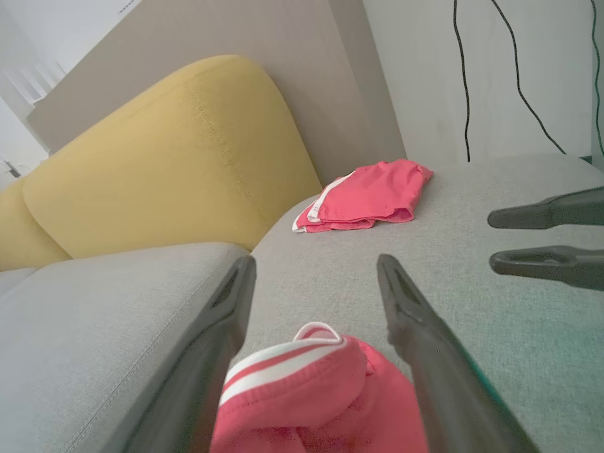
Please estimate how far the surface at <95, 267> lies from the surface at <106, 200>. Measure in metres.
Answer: Estimated: 0.194 metres.
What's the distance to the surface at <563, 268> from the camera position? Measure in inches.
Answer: It's roughly 4.6 inches from the lens.
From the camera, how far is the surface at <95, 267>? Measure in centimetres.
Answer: The surface at <95, 267> sits about 87.3 centimetres away.
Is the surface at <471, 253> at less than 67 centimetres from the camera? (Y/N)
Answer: Y
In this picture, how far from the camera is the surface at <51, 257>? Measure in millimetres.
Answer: That's 1373 millimetres.
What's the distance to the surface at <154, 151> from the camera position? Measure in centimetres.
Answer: The depth is 68.7 centimetres.
